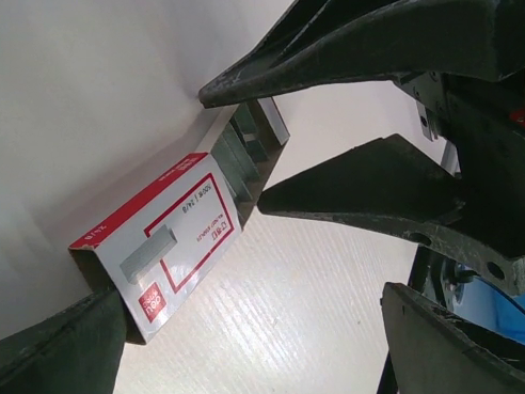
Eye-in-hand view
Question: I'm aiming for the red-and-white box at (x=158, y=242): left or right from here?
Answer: Left, judging by the image.

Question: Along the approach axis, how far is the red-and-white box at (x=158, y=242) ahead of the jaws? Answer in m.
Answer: 0.018 meters or so.

